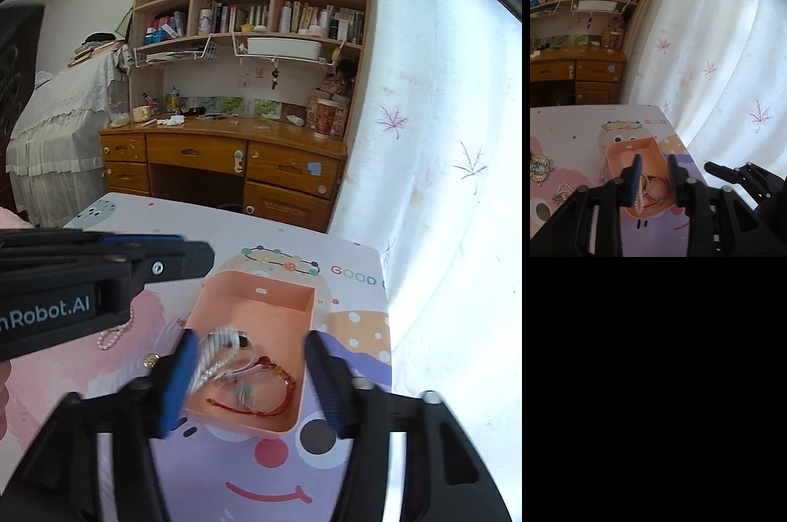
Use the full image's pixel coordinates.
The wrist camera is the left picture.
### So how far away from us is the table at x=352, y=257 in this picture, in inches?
It's 17.4 inches away.

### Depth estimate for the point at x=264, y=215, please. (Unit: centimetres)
Maybe 101.0 centimetres.

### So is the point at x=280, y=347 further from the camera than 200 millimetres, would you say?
yep

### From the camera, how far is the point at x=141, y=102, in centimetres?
That's 113.7 centimetres.

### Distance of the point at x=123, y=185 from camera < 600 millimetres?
nope

